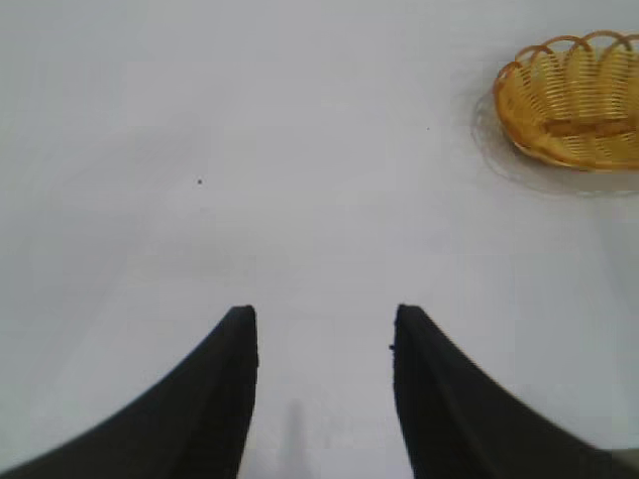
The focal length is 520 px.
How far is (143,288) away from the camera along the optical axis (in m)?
0.348

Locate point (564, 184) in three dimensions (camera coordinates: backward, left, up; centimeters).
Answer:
(-38.5, -18.2, 4.1)

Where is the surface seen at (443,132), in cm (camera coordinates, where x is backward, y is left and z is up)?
(-40.4, -9.7, 8.3)

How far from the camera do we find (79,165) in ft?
1.266

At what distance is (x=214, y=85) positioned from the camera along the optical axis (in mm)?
418

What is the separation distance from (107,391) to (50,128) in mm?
207

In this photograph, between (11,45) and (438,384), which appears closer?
(438,384)

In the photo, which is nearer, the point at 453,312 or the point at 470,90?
the point at 453,312

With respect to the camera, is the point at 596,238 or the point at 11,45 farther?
the point at 11,45

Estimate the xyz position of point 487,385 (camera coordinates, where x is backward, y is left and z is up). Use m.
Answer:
(-0.087, -0.028, -0.024)

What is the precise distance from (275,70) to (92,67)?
147 mm

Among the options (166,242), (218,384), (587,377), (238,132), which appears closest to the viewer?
(218,384)

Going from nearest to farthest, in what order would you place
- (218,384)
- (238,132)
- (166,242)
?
1. (218,384)
2. (166,242)
3. (238,132)

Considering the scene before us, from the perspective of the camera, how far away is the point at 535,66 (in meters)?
0.398

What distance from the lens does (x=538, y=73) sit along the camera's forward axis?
40.0 centimetres

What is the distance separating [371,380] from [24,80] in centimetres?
35.5

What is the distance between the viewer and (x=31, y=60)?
42.8cm

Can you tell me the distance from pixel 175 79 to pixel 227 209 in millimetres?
128

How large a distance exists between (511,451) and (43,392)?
32.3cm

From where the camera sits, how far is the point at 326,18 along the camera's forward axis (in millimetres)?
449

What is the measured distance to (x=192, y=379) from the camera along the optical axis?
88 millimetres

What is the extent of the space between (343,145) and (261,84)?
0.286ft

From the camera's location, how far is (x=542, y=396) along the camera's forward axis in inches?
12.63
